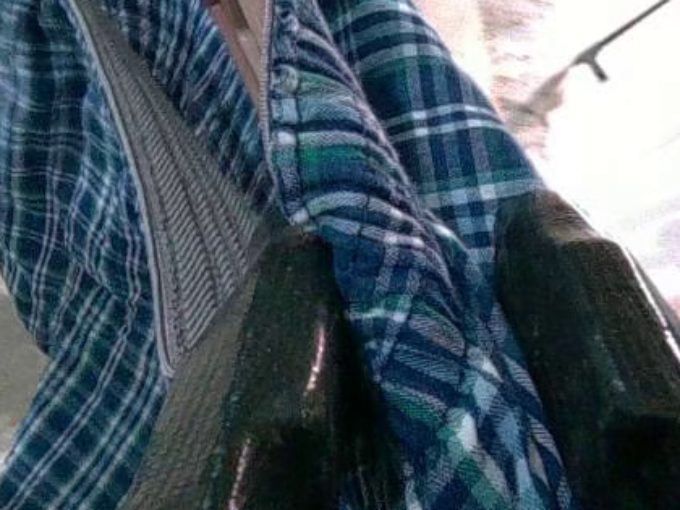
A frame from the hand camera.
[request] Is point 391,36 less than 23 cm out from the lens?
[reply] yes
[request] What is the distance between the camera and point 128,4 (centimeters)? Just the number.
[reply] 14.7
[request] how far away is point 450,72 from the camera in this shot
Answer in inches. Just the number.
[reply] 4.7
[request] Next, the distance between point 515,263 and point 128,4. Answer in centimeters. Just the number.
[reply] 11.2
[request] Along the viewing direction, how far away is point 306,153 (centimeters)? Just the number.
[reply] 8.4
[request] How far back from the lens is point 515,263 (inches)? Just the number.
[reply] 3.2
